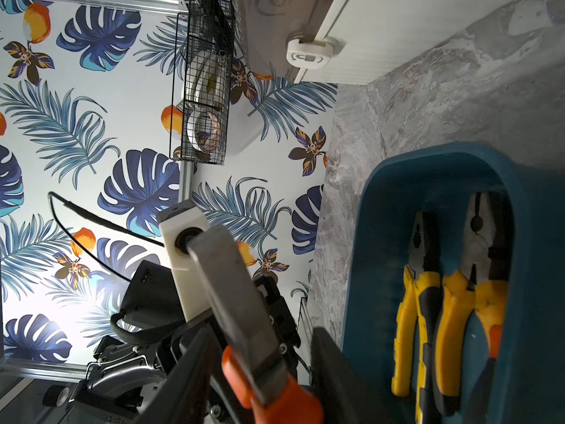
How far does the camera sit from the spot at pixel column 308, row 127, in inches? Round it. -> Roughly 27 inches.
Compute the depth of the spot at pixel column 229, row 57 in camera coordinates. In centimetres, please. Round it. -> It's roughly 55 centimetres from the lens.
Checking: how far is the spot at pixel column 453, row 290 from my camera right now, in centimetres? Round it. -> Around 19 centimetres.
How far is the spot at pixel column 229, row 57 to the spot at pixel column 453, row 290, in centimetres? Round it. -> The distance is about 60 centimetres.
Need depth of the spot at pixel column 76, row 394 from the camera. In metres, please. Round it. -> I'd estimate 0.33 metres.
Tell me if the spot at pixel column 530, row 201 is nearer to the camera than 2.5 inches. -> no
